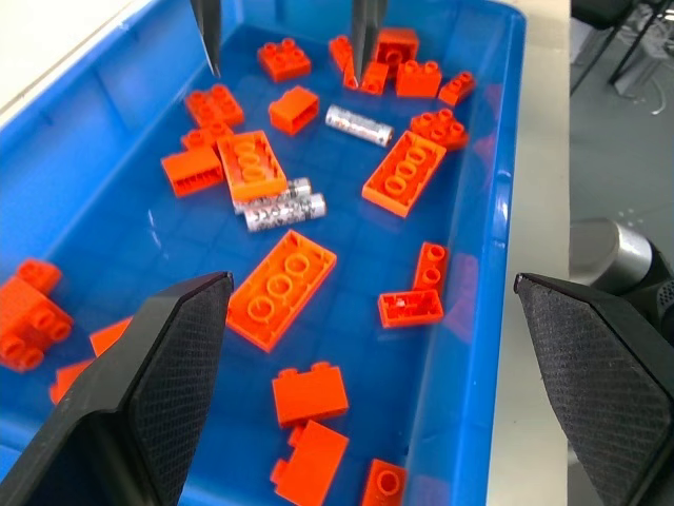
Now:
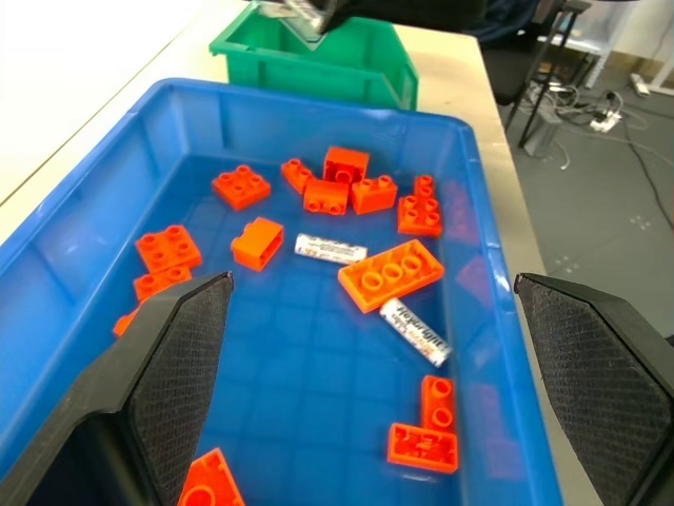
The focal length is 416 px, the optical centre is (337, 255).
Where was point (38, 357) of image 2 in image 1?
[97, 173]
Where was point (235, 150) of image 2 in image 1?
[286, 24]
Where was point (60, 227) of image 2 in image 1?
[119, 62]
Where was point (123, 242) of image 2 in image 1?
[175, 94]
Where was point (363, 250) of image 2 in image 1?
[388, 128]
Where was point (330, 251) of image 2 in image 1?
[357, 125]
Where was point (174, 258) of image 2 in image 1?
[219, 114]
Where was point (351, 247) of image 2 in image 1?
[377, 123]
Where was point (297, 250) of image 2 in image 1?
[327, 120]
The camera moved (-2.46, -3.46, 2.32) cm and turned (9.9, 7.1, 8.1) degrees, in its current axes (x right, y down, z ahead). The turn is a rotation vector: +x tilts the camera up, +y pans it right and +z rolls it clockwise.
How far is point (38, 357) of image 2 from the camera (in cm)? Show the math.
In image 1: (97, 173)
Lens distortion: too large to triangulate
Estimated depth ≈ 19.2 cm
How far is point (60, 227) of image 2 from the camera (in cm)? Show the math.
In image 1: (119, 62)
Lens distortion: small
With the camera's turn undone = (119, 62) rotated by (-9.9, -7.1, -8.1) degrees = (43, 168)
Disparity in y = 168 − 227 = -59 px
Pixels from centre = 168 − 255 = -87 px
Depth = (focal length × move down − pixels from centre × move ahead) ÷ disparity = (416 × (-3.46) − (-87) × 2.32) ÷ (-59) = (-1439.36 − (-201.84)) ÷ (-59) = -1237.52 ÷ (-59) = 21.0 cm
